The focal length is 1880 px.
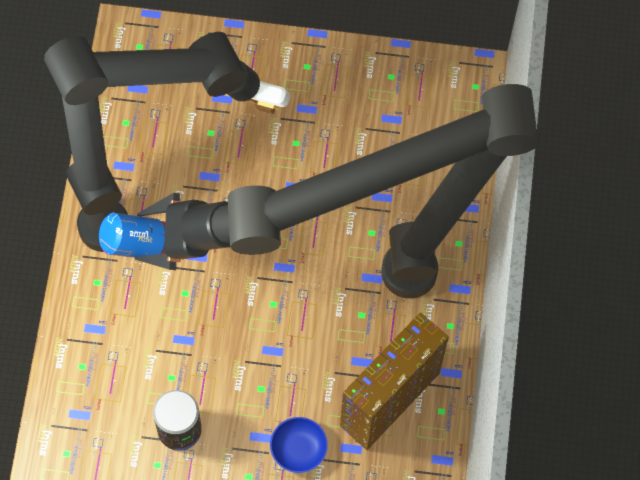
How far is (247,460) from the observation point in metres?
3.119

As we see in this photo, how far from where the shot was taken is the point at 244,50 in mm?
3397

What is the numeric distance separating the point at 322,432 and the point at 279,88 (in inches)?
22.68

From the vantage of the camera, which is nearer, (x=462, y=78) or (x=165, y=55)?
(x=165, y=55)

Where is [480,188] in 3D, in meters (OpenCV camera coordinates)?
(0.243, -0.078, 2.850)

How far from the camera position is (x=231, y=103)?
3358mm

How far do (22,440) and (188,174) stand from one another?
55.0 cm

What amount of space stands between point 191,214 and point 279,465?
505mm

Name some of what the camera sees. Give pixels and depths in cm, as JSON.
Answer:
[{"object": "bowl", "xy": [298, 444], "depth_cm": 312.6}, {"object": "box", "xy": [393, 381], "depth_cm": 296.7}]

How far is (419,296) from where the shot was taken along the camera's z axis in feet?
10.571

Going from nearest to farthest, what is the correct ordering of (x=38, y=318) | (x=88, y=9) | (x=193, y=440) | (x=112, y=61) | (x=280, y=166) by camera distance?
(x=112, y=61)
(x=193, y=440)
(x=280, y=166)
(x=38, y=318)
(x=88, y=9)

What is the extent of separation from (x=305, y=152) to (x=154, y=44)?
0.346m

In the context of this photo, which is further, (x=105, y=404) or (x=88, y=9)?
(x=88, y=9)

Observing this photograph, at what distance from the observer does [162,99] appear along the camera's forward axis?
3.359 m

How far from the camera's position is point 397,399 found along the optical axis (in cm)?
301.8

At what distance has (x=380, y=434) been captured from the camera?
312.3cm

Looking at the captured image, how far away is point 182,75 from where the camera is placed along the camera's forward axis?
2.817 meters

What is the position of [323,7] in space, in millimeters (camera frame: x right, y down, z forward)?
(8, -523, 4232)
